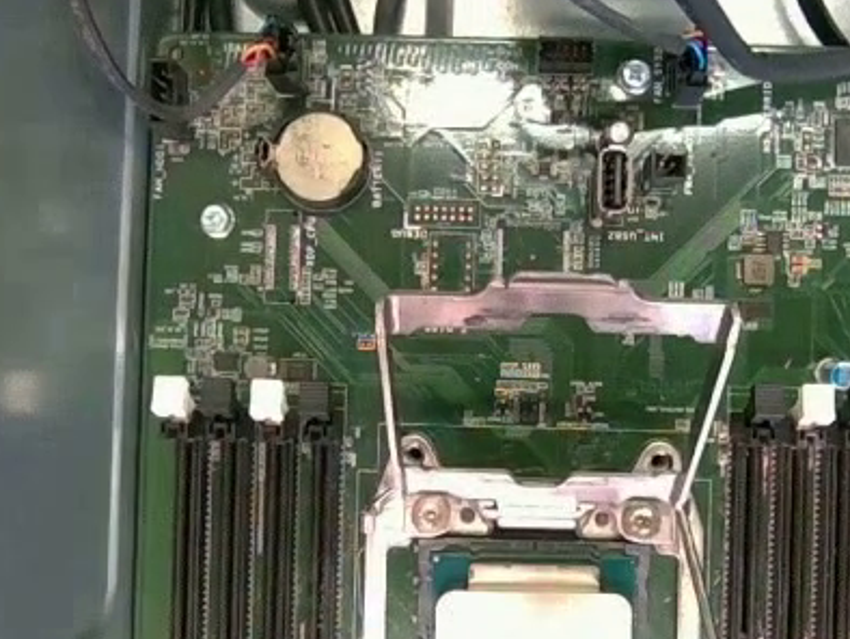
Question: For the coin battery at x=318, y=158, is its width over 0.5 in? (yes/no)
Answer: Yes.

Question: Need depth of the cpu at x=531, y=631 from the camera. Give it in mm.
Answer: 186 mm.

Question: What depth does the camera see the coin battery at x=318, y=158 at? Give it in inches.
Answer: 8 in.

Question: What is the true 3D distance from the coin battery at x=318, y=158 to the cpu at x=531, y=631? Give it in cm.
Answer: 11 cm.

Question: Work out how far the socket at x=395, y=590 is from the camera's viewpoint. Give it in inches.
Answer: 8 in.

